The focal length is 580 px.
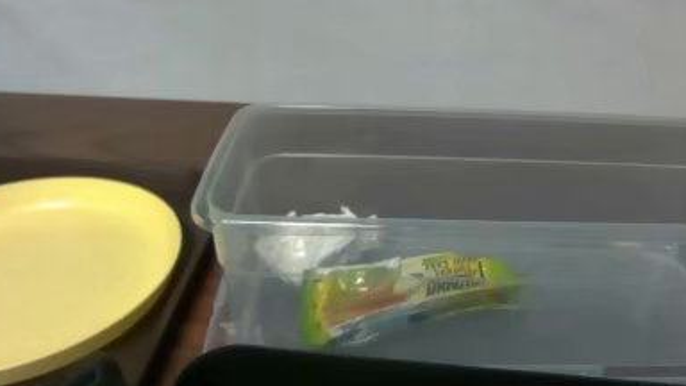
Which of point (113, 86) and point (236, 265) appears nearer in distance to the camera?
point (236, 265)

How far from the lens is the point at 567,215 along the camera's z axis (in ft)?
1.270

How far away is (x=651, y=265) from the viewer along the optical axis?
290mm

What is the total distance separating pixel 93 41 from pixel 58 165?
16.8cm

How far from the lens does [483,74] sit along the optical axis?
0.583m

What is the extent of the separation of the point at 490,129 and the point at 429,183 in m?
0.052

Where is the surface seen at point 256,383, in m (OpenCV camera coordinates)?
(-0.039, 0.088, 0.274)

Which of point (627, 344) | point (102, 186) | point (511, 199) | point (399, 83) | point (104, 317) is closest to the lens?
point (627, 344)

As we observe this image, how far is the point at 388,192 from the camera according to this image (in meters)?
0.379

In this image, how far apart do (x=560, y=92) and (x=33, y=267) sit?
1.607 ft

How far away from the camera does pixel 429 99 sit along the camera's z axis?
23.69 inches

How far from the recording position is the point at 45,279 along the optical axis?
1.221 feet

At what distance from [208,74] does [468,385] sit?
0.450 metres

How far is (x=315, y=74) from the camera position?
599 mm

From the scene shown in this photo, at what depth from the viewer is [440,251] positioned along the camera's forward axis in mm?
298

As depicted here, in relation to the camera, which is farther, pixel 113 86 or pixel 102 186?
pixel 113 86

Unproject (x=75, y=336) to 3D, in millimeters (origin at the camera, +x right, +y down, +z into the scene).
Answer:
(-143, 78, 328)

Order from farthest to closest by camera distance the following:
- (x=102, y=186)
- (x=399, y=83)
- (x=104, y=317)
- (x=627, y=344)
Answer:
(x=399, y=83) → (x=102, y=186) → (x=104, y=317) → (x=627, y=344)

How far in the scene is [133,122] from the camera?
576 mm

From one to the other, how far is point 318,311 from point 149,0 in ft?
1.305

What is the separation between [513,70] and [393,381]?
407 mm

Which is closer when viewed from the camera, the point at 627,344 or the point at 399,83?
the point at 627,344

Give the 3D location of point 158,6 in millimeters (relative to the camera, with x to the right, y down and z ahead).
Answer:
(-176, -180, 576)
